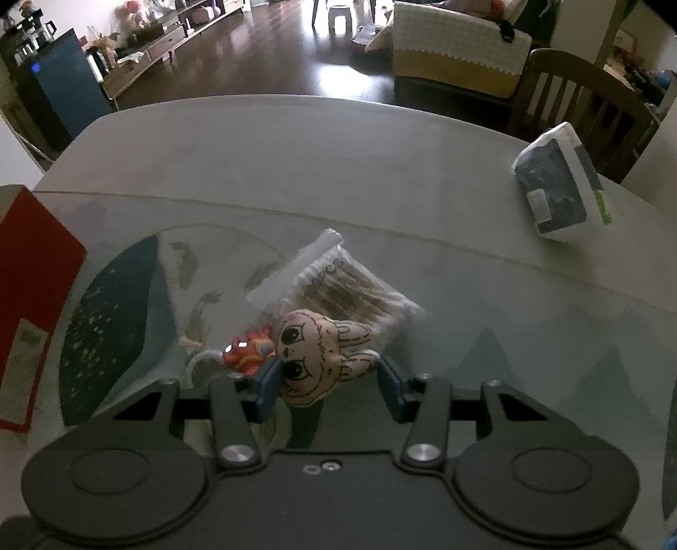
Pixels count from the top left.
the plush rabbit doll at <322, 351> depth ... 13.7 cm
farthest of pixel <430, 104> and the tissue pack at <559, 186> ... Pixel <430, 104>
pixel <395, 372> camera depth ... 11.4 cm
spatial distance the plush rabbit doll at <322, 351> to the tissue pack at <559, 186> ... 24.1 cm
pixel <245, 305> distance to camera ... 21.9 cm
